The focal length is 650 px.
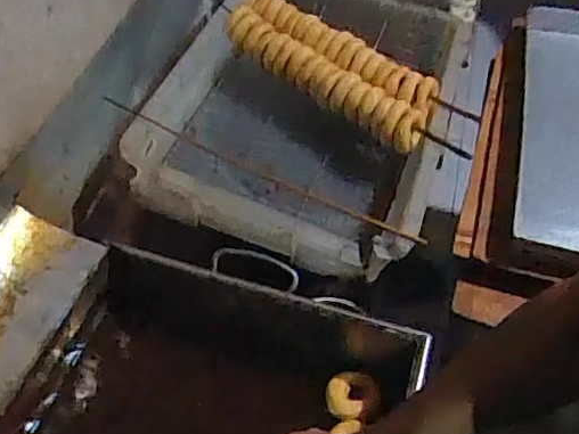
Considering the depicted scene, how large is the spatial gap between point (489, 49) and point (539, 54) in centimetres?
9.5

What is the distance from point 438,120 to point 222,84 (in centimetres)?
38.6

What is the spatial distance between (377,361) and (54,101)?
0.595m

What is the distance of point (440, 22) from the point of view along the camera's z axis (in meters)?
1.248

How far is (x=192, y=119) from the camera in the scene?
1.153m

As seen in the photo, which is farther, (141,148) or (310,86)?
(310,86)

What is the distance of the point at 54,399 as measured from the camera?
84.1 centimetres

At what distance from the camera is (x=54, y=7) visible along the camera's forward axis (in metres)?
0.862

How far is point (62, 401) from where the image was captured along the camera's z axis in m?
0.846

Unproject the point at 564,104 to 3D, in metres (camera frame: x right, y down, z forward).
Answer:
(0.503, -0.208, 1.250)

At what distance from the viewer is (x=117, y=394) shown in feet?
2.865

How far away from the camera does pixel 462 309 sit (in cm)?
97.6

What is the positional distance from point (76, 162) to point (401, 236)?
509 mm

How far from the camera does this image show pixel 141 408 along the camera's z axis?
0.875m

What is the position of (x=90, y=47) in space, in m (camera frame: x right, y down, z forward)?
(-0.309, -0.264, 0.978)

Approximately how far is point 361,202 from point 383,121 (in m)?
0.142

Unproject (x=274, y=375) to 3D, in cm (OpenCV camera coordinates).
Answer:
(-2.2, 22.1, 91.0)

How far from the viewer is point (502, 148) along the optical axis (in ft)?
3.812

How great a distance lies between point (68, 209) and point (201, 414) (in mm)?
379

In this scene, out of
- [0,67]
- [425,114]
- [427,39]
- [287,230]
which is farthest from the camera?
[427,39]

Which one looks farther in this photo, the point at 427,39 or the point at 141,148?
the point at 427,39

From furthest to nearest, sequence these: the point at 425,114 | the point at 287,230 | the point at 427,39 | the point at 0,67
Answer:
the point at 427,39 > the point at 425,114 > the point at 287,230 > the point at 0,67
